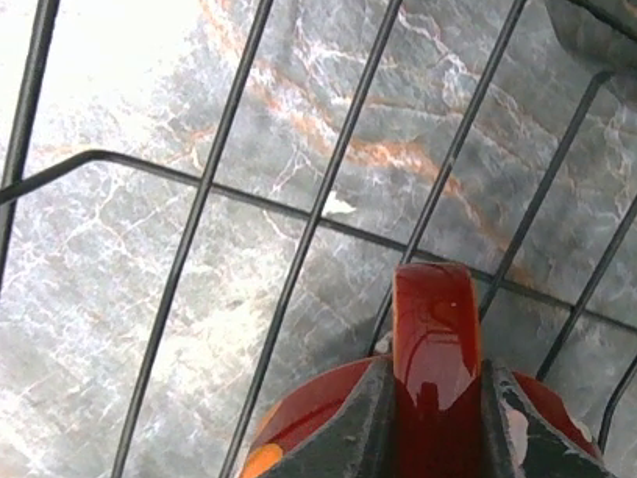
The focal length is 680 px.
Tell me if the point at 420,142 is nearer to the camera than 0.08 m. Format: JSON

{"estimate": false}

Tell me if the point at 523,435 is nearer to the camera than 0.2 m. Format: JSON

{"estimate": true}

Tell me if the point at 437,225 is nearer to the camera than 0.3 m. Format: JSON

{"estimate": true}

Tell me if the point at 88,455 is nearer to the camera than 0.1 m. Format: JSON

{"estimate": false}

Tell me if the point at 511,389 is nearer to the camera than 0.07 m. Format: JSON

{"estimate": false}

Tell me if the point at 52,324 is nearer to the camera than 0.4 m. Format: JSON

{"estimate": true}

